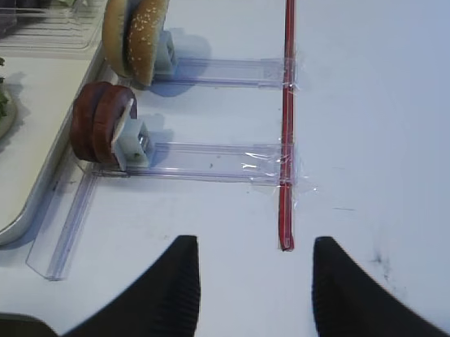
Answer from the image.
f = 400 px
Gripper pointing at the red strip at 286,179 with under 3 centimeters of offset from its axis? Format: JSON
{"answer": false}

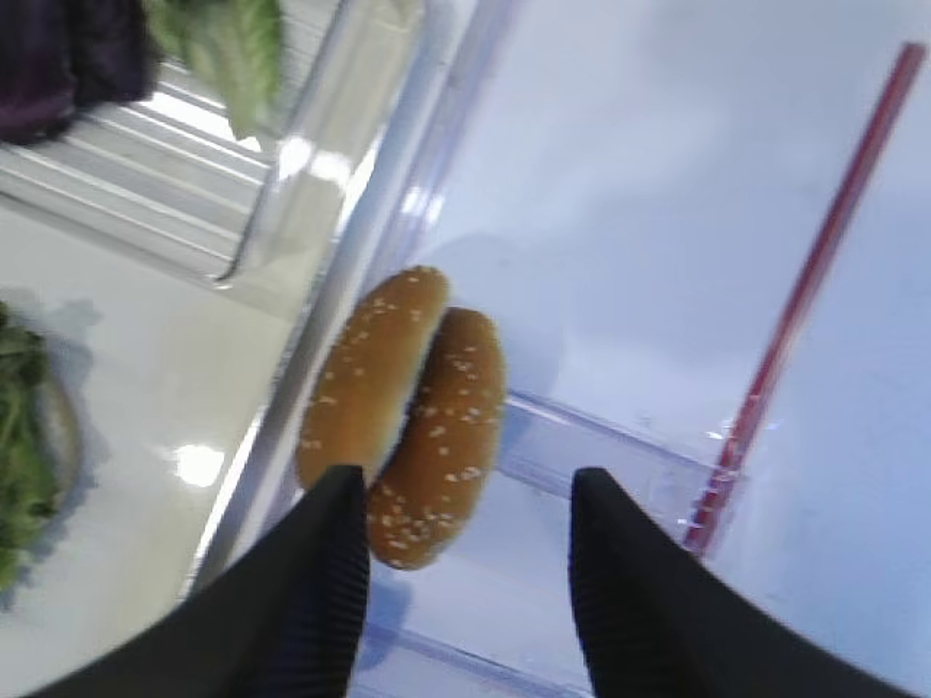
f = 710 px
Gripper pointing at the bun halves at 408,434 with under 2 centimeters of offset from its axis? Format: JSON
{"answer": false}

